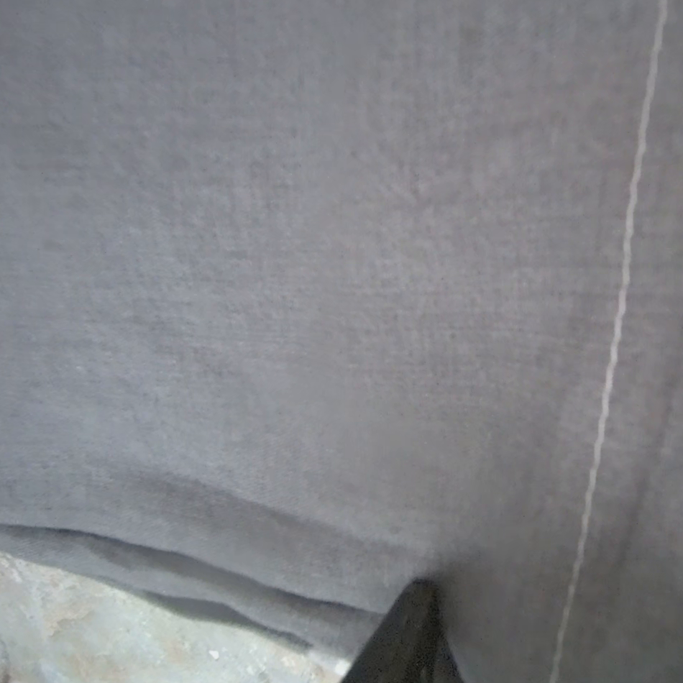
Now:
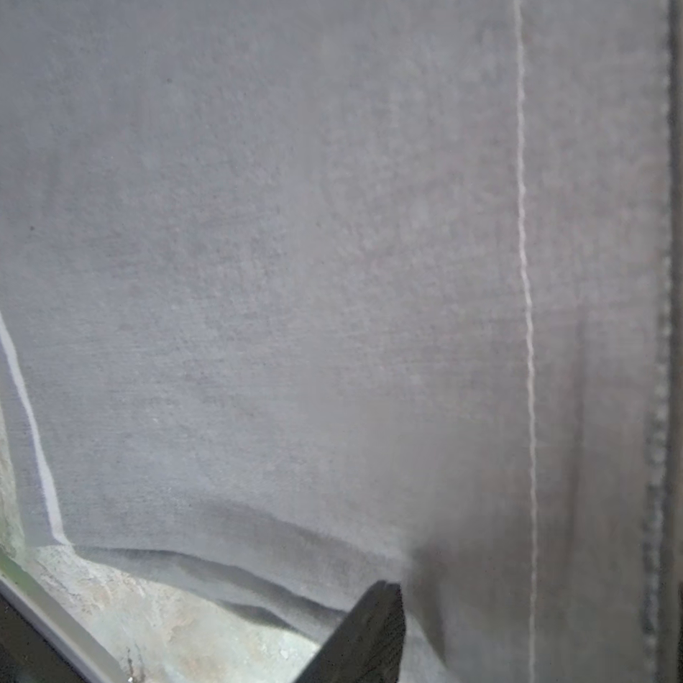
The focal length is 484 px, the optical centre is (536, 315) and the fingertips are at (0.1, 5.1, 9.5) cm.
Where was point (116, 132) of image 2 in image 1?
out of view
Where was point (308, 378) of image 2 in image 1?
[305, 337]
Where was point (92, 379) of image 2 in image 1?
out of view
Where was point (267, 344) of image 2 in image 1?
[255, 291]
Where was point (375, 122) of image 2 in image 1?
[460, 43]
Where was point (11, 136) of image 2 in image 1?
out of view
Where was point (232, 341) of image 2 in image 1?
[208, 281]
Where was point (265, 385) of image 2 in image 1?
[244, 339]
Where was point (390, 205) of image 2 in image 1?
[462, 144]
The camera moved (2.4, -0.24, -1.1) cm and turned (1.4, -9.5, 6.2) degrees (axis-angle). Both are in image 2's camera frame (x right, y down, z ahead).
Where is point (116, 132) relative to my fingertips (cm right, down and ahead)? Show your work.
In image 1: out of view, so can't triangulate
Estimated depth ≈ 11.7 cm
Right of the camera ≈ -10.2 cm
Down from the camera ≈ -4.1 cm
From the fingertips = (right, down, depth) - fingertips = (-10.2, -4.1, 11.7) - (0.1, 5.1, 9.5) = (-10.3, -9.2, 2.2) cm
Between the fingers? no
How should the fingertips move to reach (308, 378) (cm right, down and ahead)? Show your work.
In image 1: (305, 337)
Lens distortion: small
Corrected for the turn = (305, 337) rotated by (-1.4, 9.5, -6.2) degrees = (401, 366)
Shift in x = 401 - 308 = 93 px
Pixels from centre = 401 - 536 = -135 px
Depth = (focal length · move right - pixels from centre · move ahead) / shift = (484 · 2.4 - (-135) · (-1.1)) / 93 = (1161.6 - 148.5) / 93 = 1013.1 / 93 = 10.9 cm
Right of the camera = (x - centre x) · depth / focal length = (308 - 536) · 10.9 / 484 = -5.1 cm
Down from the camera = (y - centre y) · depth / focal length = (378 - 315) · 10.9 / 484 = 1.4 cm
From the fingertips = (right, down, depth) - fingertips = (-5.1, 1.4, 10.9) - (0.1, 5.1, 9.5) = (-5.2, -3.7, 1.4) cm
Between the fingers? no
